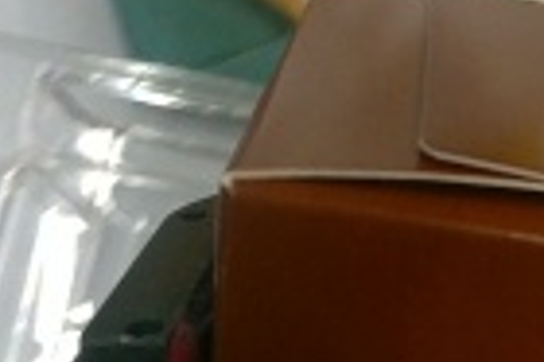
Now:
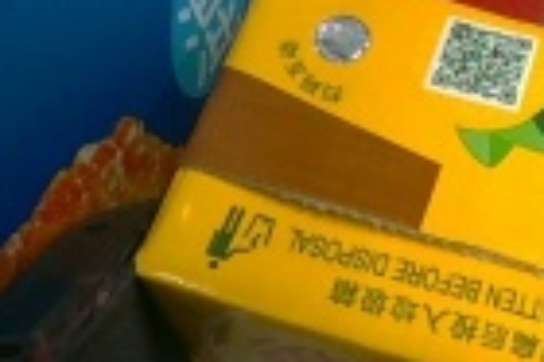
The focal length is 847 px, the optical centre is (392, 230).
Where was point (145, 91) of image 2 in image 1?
out of view
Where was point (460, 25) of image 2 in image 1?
out of view
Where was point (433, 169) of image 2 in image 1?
out of view
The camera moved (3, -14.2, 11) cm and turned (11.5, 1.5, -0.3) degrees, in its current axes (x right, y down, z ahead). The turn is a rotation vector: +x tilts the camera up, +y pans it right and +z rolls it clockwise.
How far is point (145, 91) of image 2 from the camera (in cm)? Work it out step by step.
Match in image 1: out of view, so can't triangulate
Depth ≈ 9.0 cm
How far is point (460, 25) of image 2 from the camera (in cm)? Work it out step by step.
Match in image 1: out of view, so can't triangulate
Depth ≈ 8.4 cm
